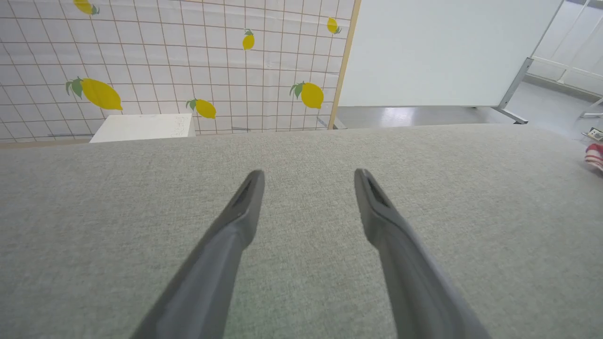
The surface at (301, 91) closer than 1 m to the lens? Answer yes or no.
yes
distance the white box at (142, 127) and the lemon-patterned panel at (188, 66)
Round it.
0.21 m
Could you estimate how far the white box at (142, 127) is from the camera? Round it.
0.62 m
